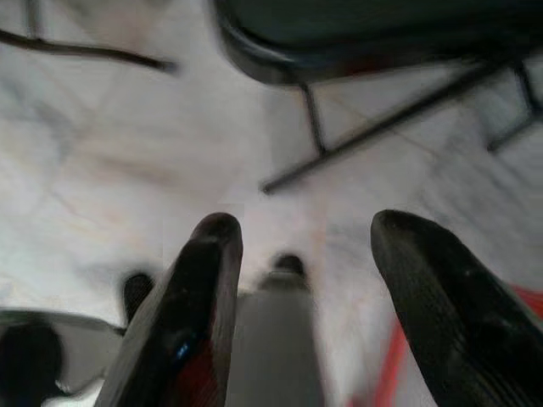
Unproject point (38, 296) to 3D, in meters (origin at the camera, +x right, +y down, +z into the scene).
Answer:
(-0.463, 0.190, 0.672)

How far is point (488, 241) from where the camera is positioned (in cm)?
64.1

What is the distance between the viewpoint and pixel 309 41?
0.277 meters

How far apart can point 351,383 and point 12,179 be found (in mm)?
788

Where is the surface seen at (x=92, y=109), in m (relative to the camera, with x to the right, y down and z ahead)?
(-0.389, -0.195, 0.733)

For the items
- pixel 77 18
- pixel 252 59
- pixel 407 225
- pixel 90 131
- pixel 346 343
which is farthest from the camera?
pixel 77 18

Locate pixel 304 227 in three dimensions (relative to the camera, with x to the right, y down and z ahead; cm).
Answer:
(6.0, 5.2, 65.3)

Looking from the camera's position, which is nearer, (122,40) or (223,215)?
(223,215)

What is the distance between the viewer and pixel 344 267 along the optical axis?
64.2 centimetres

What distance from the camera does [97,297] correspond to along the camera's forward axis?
66.3cm

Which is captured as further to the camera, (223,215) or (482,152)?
(482,152)

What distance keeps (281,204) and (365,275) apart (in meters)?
0.206

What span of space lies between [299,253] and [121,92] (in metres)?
0.515

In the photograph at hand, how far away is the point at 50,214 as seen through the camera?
0.693 meters

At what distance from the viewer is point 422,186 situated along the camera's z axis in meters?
0.657

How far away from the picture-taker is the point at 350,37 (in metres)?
0.278

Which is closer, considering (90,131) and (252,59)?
(252,59)

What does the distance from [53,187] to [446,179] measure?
0.787 meters

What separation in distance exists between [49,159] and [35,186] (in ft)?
0.201

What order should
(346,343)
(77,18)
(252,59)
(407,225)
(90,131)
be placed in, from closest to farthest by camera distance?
(407,225) → (252,59) → (346,343) → (90,131) → (77,18)

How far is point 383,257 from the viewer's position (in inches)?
3.78

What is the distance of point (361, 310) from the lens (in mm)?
632

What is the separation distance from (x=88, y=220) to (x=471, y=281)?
74.3cm
